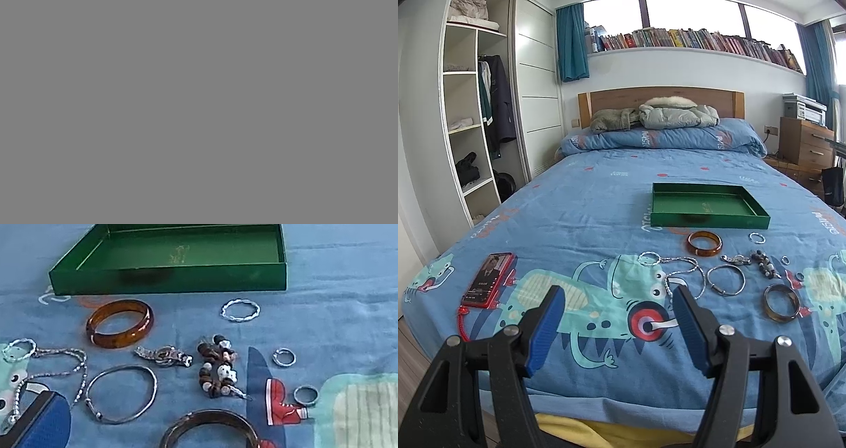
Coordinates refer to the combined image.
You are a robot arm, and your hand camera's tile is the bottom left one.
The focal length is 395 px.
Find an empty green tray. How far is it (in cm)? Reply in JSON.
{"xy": [165, 282], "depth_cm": 45.9}
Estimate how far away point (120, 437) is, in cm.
28.6
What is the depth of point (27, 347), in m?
0.390
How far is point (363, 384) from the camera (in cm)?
31.4
